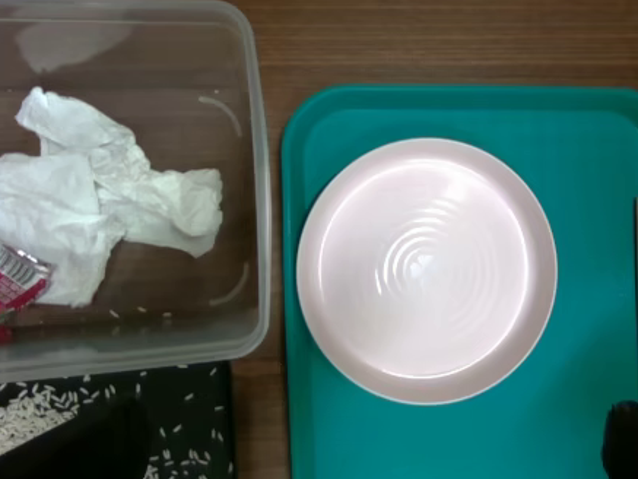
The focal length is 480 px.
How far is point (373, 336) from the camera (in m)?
0.341
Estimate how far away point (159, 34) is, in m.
0.255
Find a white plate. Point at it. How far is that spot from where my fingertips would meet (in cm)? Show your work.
Where the fingertips would meet: at (374, 419), depth ≈ 9.5 cm
White plate: at (428, 251), depth ≈ 34.8 cm
Ahead = object depth - fingertip depth = 34.8 - 9.5 = 25.3 cm
Right of the fingertips ≈ 3.7 cm
Down from the fingertips ≈ -3.4 cm
Distance = √(ahead² + right² + down²) = √(25.3² + 3.7² + (-3.4)²) = 25.8 cm
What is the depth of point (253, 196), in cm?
33.7
